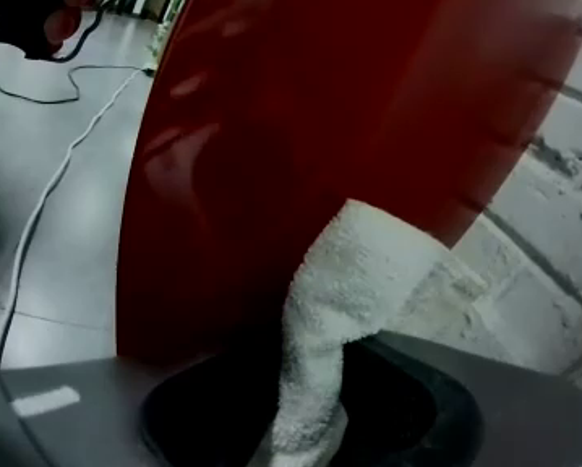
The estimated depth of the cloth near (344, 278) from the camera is 9.1 centimetres.
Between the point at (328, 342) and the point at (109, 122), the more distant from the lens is the point at (109, 122).
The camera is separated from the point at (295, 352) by 9.1 centimetres.
